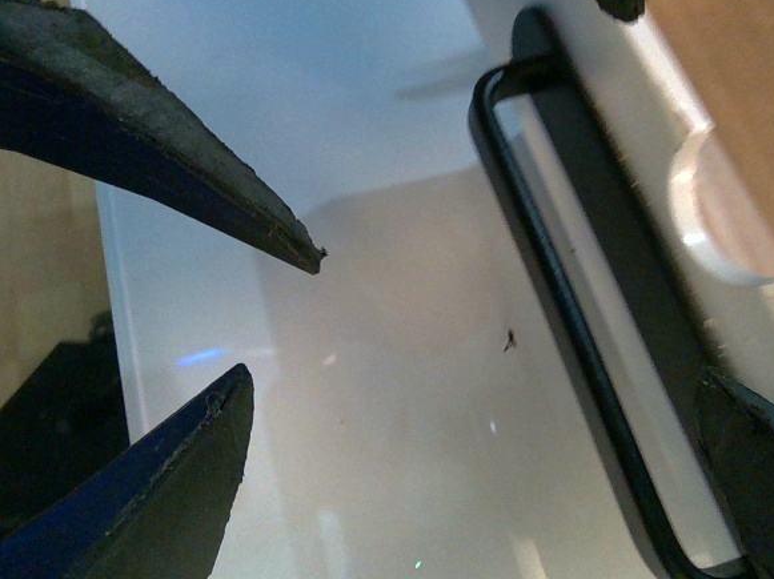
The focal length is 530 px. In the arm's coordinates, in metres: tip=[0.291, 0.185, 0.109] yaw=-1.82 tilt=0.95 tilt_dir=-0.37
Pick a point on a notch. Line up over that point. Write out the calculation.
Notch: pixel (720, 218)
Going straight down, the gripper lands at: (372, 456)
Gap right in the image ≈ 0.118 m
Gap up in the image ≈ 0.082 m
Image right, in the arm's axes = (cos(yaw), sin(yaw)) = (cos(-1.82), sin(-1.82)) = (-0.247, -0.969)
Image up, in the arm's axes = (-sin(yaw), cos(yaw)) = (0.969, -0.247)
Move = gap right × image right + gap up × image up = 0.118 × (-0.247, -0.969) + 0.082 × (0.969, -0.247) = (0.050, -0.135) m
Target = tip + move = (0.291, 0.185) + (0.050, -0.135) = (0.341, 0.050) m
Distance to move = √(0.050² + (-0.135)²) = 0.144 m
Lined up to begin with (within 0.02 m)? 0.144 ≥ 0.02, so no
